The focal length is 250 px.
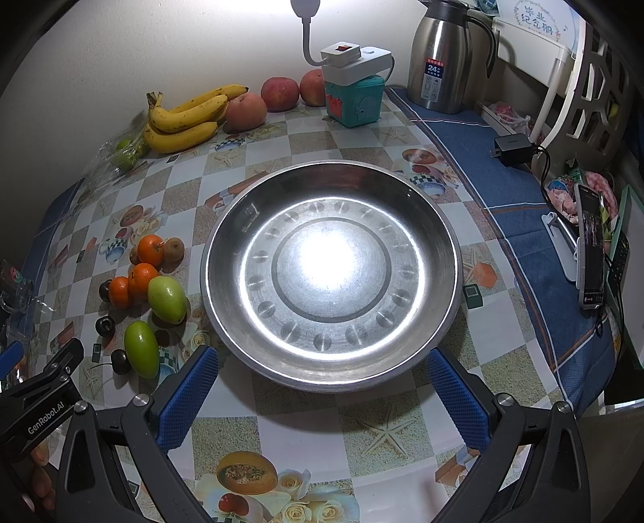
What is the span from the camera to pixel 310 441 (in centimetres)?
16.2

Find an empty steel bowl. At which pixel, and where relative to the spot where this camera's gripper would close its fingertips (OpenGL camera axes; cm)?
(226,241), offset (-9.4, 7.1, -10.0)

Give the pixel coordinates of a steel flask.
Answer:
(443, 60)

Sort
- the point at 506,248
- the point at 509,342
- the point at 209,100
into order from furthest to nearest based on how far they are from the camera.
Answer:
the point at 209,100
the point at 506,248
the point at 509,342

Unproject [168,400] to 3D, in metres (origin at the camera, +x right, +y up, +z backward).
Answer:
(-0.052, -0.042, -0.065)

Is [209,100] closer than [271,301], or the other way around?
[271,301]

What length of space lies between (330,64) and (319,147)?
12.8 cm

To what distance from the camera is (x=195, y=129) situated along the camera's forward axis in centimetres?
33.6

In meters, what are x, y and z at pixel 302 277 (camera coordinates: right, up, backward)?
(-0.017, -0.001, -0.231)

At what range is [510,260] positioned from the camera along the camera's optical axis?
0.732 ft

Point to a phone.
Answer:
[592,250]

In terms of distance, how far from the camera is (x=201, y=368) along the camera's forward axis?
88 mm

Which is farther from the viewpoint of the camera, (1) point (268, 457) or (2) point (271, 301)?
(2) point (271, 301)

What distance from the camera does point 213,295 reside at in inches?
7.75

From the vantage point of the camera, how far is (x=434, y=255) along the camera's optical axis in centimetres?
21.7

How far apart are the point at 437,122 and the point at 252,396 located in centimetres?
50.4

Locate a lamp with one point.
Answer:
(306, 8)

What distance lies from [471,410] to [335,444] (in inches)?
5.29

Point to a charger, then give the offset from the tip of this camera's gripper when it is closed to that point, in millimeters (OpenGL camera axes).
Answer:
(513, 149), offset (313, 244, -140)

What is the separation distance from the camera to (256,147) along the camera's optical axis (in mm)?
331

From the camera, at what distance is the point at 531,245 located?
0.231 metres

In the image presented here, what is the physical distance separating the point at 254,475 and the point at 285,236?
22.8cm
